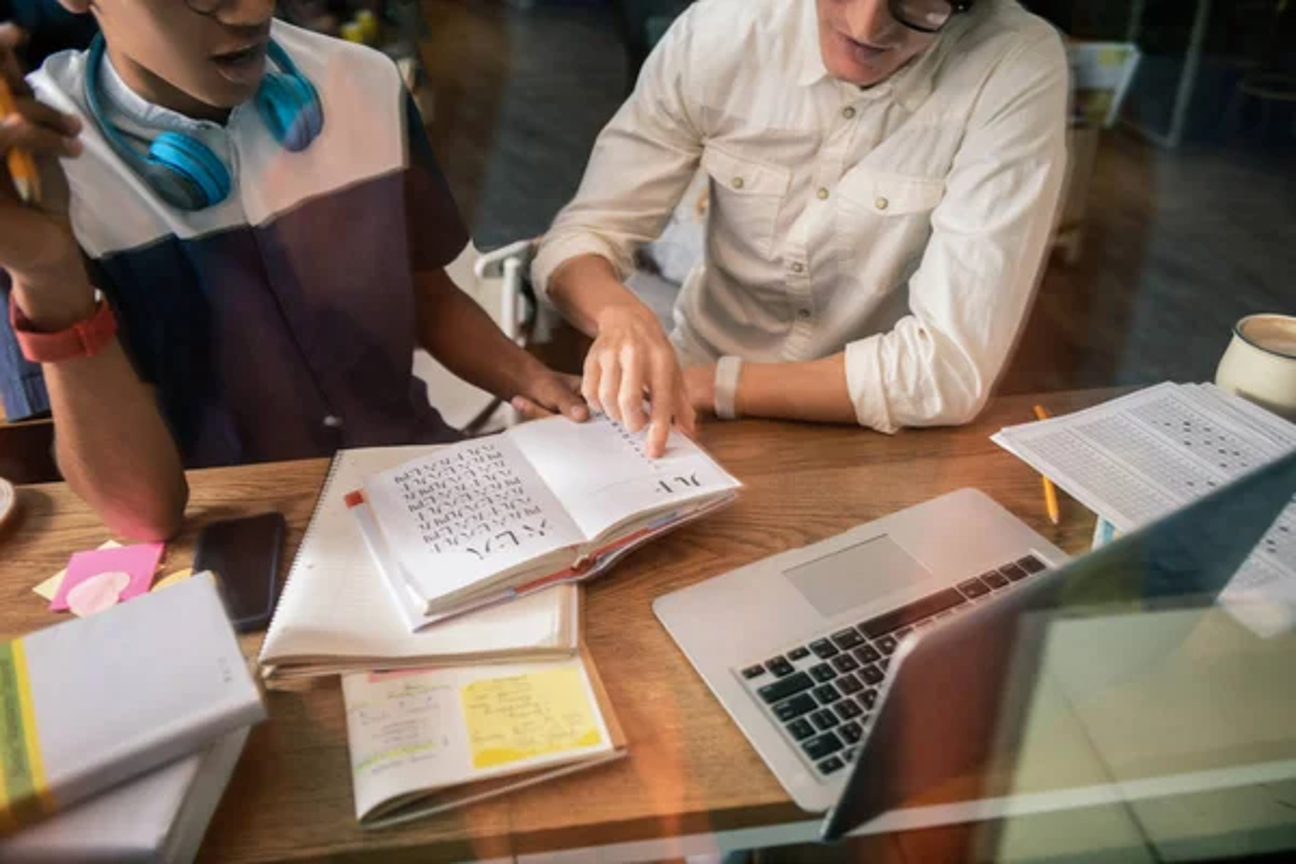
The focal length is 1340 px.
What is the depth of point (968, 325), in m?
1.28
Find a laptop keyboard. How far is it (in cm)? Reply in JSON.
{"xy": [856, 670], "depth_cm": 98.3}
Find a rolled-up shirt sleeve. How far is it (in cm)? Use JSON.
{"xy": [975, 255], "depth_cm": 127.2}
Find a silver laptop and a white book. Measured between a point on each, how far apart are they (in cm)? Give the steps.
Silver laptop: at (841, 627), depth ≈ 102.1 cm
White book: at (525, 510), depth ≈ 109.2 cm
Difference in the image plane ≈ 26.0 cm
Depth difference = 109.2 - 102.1 = 7.1 cm
Straight-line distance = sqrt(difference in the image plane^2 + depth difference^2) = sqrt(26.0^2 + 7.1^2) = 27.0 cm
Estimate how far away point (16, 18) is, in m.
0.94
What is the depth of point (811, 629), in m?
1.02
